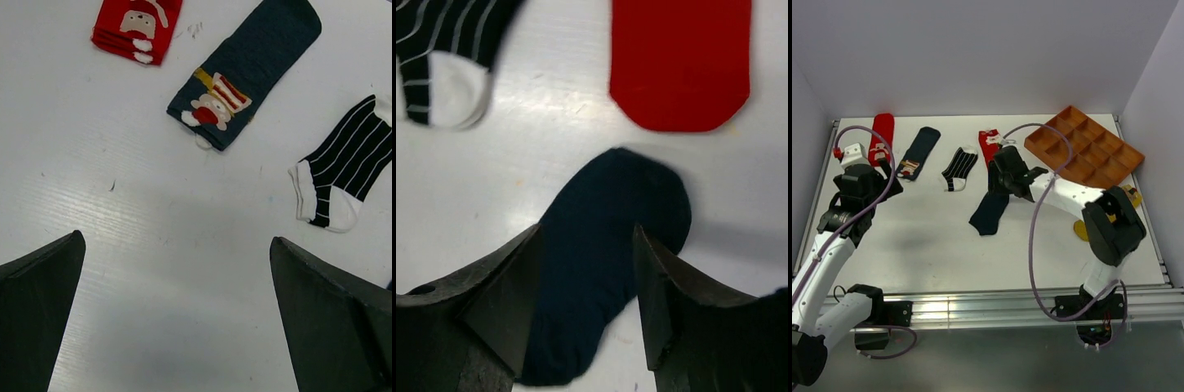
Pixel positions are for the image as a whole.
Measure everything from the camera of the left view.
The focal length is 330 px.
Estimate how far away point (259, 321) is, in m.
0.345
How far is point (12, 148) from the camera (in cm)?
32.6
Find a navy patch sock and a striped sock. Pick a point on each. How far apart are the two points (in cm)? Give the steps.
Navy patch sock: pixel (246, 71), depth ≈ 38.2 cm
Striped sock: pixel (350, 163), depth ≈ 39.1 cm
Offset in the image plane ≈ 16.5 cm
Depth offset = 39.1 − 38.2 = 0.9 cm
Distance = √(offset in the image plane² + depth offset²) = √(16.5² + 0.9²) = 16.5 cm
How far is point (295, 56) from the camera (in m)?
0.408
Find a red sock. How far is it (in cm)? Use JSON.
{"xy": [135, 24], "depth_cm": 36.5}
